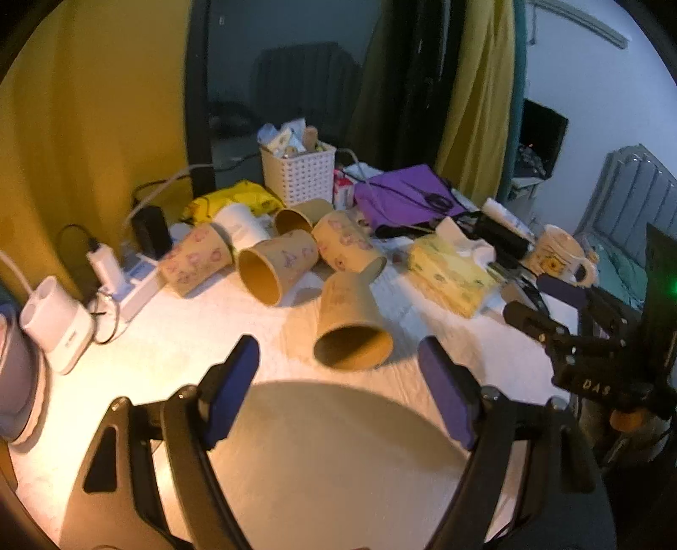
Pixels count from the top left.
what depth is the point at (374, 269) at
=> 0.309 m
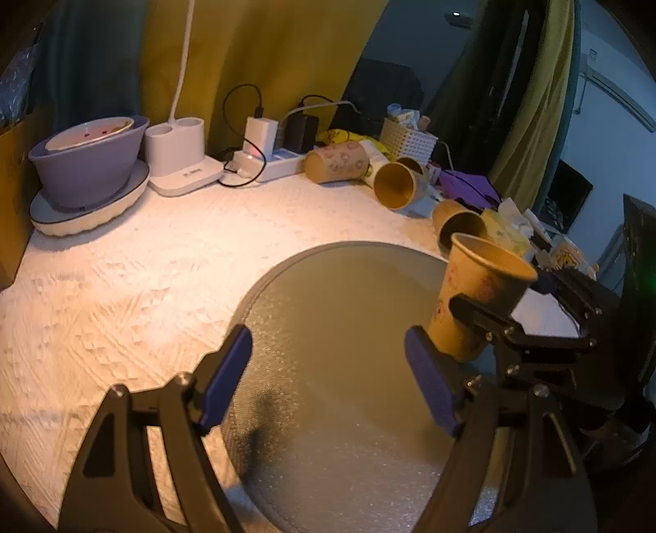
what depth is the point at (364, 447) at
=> 0.117 m
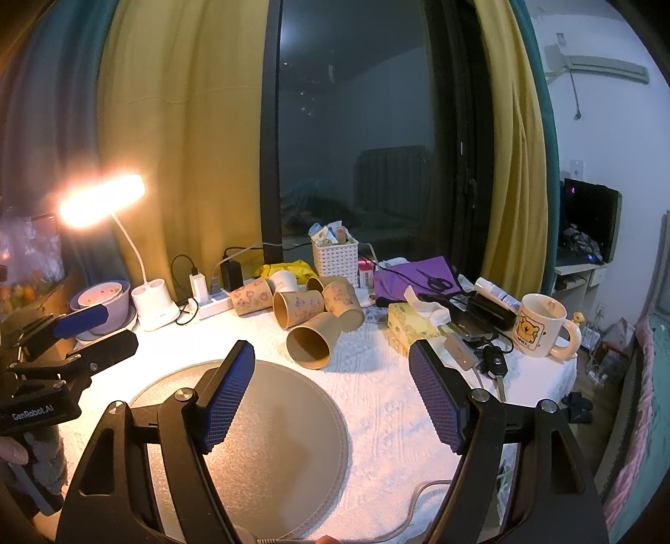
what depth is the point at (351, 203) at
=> 0.896 m
